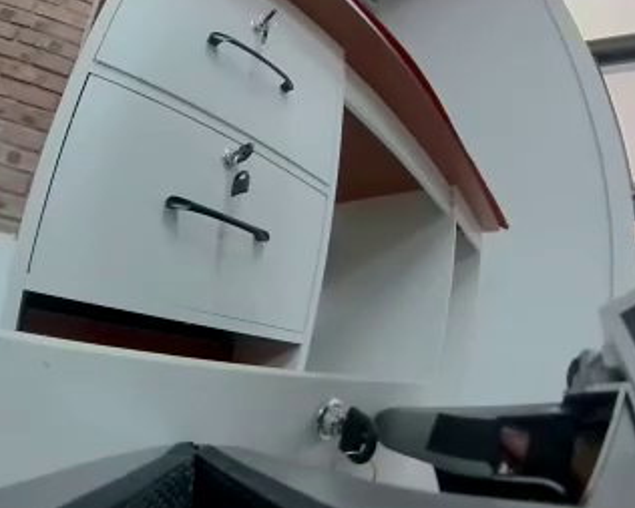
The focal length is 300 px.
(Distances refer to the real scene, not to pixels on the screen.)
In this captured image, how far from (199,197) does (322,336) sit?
77.7 cm

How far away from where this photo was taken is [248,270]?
0.981 ft

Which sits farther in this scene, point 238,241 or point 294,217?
point 294,217

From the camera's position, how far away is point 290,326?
34.5 cm

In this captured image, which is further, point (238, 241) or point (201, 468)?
point (238, 241)

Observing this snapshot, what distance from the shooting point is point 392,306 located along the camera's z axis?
85.6 cm

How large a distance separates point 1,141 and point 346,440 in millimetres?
875

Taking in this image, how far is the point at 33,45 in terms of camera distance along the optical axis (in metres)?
0.492

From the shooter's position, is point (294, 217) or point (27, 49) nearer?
point (294, 217)

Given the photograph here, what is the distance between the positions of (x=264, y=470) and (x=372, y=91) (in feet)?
2.013

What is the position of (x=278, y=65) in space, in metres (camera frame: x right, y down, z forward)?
(-0.032, -0.230, 0.352)

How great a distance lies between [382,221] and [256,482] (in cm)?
92.0

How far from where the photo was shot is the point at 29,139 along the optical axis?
49.4 centimetres

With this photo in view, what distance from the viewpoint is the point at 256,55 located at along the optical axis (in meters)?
0.299

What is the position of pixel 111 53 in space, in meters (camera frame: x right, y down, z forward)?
(-0.154, -0.182, 0.196)

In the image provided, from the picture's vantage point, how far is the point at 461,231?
42.98 inches

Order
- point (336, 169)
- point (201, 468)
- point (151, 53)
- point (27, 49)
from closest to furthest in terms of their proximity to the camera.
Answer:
point (201, 468), point (151, 53), point (336, 169), point (27, 49)

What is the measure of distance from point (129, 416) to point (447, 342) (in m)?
1.058

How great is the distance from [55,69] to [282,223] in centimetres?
79.6

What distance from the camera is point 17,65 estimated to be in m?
0.461

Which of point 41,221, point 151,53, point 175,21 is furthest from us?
point 175,21

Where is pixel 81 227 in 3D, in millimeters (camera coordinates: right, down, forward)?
(-167, -25, 176)

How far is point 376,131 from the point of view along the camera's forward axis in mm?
561
